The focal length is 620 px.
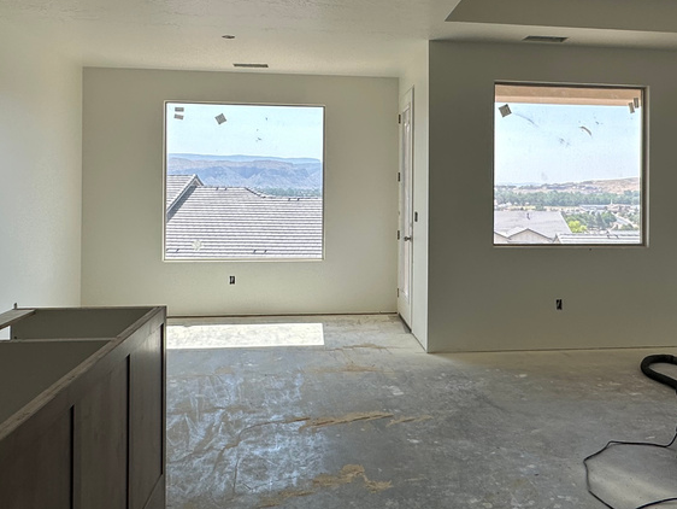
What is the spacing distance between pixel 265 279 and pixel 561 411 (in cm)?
400

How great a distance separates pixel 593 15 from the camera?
4.72 m

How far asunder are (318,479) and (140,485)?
36.9 inches

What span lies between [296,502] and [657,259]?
163 inches

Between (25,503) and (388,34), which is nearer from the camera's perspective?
(25,503)

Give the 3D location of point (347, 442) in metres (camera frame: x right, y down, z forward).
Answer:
(0.07, 1.03, 3.63)

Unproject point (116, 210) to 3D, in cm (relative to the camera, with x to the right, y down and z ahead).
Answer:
(-242, -52, 710)

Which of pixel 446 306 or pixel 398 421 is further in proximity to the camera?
pixel 446 306

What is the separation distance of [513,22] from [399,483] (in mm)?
3494

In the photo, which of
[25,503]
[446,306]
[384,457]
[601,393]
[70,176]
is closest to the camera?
[25,503]

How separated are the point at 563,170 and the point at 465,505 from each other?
3.56 meters

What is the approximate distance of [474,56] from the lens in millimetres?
5259

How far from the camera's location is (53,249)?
6359mm

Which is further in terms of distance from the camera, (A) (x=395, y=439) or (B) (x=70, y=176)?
(B) (x=70, y=176)

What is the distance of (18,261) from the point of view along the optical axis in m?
5.62

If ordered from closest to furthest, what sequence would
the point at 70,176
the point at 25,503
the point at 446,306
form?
1. the point at 25,503
2. the point at 446,306
3. the point at 70,176

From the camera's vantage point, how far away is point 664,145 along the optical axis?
5386 mm

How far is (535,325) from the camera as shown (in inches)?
218

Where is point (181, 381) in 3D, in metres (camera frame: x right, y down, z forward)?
(-1.13, 0.91, 4.82)

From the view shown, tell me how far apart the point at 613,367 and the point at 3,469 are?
462cm

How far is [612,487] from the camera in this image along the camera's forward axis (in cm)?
299

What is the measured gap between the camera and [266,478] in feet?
10.6

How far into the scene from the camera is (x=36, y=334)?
295cm
